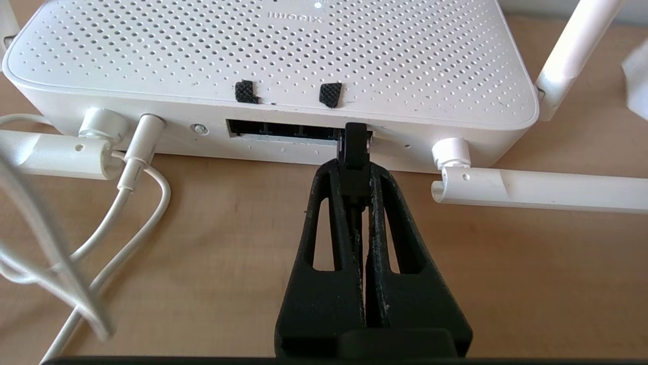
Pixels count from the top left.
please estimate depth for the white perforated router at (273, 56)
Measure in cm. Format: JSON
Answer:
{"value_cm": 12.2}
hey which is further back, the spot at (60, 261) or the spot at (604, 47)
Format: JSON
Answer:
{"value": "spot at (604, 47)"}
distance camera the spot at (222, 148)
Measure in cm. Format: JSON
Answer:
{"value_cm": 13.5}
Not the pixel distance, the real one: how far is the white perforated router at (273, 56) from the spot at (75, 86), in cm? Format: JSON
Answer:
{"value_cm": 6.8}
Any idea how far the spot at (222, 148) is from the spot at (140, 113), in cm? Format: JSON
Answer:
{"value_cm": 3.2}
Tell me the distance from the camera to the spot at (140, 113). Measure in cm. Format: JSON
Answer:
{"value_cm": 11.7}
